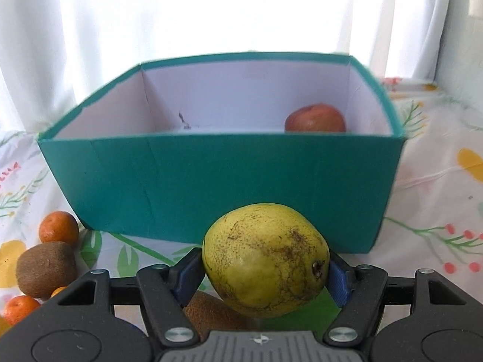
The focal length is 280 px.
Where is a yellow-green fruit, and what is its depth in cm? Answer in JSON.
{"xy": [266, 258], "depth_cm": 10.1}
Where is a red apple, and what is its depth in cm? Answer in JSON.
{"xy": [320, 117], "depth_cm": 28.4}
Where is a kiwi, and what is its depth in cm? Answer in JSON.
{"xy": [45, 268], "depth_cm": 17.0}
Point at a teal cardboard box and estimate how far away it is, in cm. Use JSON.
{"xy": [181, 142], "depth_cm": 15.9}
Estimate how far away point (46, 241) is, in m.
0.20
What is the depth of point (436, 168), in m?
0.29
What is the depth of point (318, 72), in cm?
31.3
